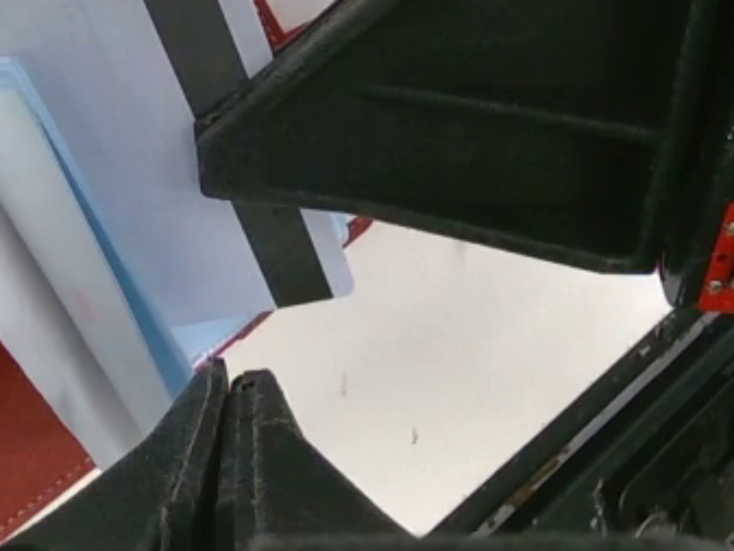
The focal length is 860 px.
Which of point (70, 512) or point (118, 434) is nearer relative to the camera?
point (70, 512)

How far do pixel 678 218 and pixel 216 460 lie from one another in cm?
7.7

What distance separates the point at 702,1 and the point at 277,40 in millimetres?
141

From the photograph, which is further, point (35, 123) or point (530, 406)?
point (530, 406)

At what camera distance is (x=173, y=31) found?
0.476ft

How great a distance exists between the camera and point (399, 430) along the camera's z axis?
0.930 feet

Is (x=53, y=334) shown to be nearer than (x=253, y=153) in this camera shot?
No

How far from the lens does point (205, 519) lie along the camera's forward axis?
0.083 m

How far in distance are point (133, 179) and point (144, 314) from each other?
0.104 ft

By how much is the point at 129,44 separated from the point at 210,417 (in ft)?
0.232

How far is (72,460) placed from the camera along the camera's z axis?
0.707 feet

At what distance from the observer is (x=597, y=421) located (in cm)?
35.5

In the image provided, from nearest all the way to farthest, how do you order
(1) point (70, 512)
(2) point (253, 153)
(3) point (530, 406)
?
(1) point (70, 512), (2) point (253, 153), (3) point (530, 406)

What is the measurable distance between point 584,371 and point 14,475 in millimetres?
214

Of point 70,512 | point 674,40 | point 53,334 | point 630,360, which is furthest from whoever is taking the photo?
point 630,360

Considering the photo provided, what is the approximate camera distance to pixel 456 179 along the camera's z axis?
0.487 feet

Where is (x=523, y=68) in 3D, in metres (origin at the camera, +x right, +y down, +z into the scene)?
(0.024, -0.032, 0.135)

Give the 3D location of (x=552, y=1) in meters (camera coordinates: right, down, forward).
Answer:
(0.027, -0.040, 0.128)

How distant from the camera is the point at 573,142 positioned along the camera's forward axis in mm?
139

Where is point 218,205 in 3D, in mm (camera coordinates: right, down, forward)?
(-29, -14, 164)

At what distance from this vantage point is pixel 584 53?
132 millimetres

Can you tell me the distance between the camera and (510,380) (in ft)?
1.020

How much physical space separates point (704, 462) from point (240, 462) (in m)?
0.328
